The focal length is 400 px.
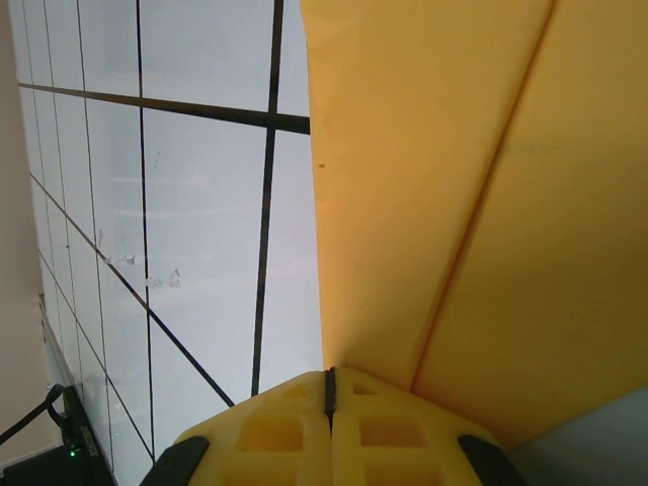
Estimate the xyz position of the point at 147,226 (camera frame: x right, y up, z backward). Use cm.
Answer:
(-8.3, 1.0, -18.8)

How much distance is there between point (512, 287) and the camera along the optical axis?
62 millimetres

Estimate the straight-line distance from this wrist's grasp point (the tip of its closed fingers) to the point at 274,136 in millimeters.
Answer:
66

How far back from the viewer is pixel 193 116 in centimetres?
13.7

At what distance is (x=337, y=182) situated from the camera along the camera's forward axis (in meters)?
0.086

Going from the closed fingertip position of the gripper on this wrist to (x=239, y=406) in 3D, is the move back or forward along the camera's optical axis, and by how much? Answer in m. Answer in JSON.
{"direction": "back", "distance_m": 0.019}

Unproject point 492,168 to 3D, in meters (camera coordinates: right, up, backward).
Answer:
(0.026, 0.012, -0.061)

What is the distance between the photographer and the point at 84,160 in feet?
0.869

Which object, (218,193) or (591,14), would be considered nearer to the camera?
(591,14)

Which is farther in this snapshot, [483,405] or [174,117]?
[174,117]

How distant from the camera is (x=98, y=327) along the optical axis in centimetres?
30.1

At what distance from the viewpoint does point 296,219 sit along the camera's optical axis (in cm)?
10.2

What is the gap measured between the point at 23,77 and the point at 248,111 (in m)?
0.451

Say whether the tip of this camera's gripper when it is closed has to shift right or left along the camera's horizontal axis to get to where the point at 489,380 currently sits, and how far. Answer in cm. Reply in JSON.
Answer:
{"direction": "right", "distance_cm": 2.6}

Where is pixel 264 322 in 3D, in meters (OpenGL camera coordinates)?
(-0.018, -0.023, -0.120)

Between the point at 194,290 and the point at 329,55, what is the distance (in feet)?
0.349

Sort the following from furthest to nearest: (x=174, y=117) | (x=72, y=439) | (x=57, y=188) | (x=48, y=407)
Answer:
(x=48, y=407) > (x=72, y=439) > (x=57, y=188) > (x=174, y=117)

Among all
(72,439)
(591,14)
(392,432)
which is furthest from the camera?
(72,439)

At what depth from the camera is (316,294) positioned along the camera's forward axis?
3.94 inches

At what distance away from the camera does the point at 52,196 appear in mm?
383

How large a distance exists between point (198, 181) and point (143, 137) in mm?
57

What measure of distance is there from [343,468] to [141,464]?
264 mm

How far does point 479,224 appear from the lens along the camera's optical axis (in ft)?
0.211

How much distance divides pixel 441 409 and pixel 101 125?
0.232 metres

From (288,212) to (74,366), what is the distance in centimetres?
43.4

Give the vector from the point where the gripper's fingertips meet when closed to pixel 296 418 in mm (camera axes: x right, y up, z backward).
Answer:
(-7, 4, 23)
